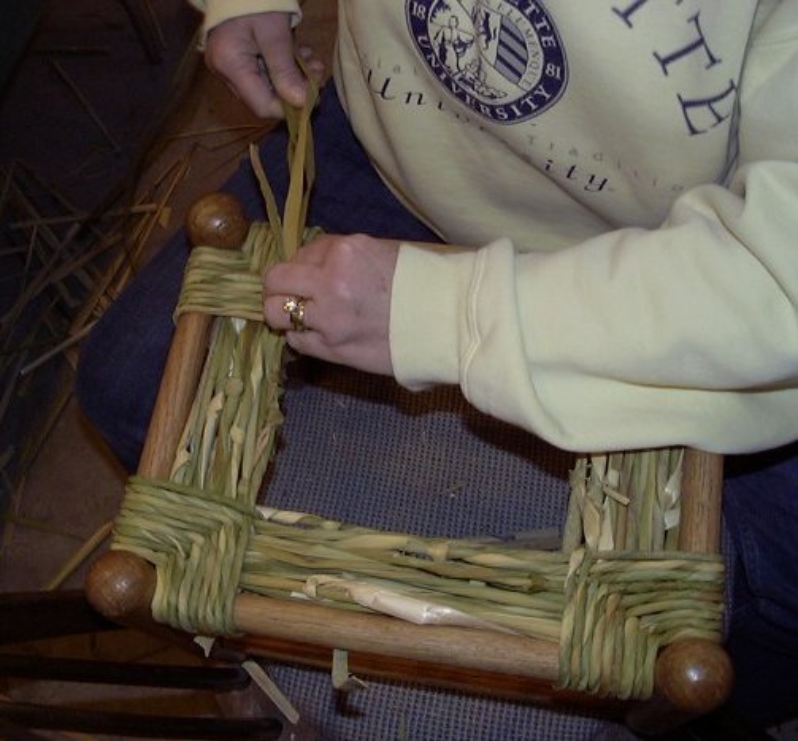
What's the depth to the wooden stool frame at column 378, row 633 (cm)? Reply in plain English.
99.8 cm.
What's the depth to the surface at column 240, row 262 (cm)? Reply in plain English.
115.7 cm.
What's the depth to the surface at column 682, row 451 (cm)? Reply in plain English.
106.3 cm.
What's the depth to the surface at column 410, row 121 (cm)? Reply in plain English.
118.6 cm.
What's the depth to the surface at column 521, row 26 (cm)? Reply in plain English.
105.2 cm.
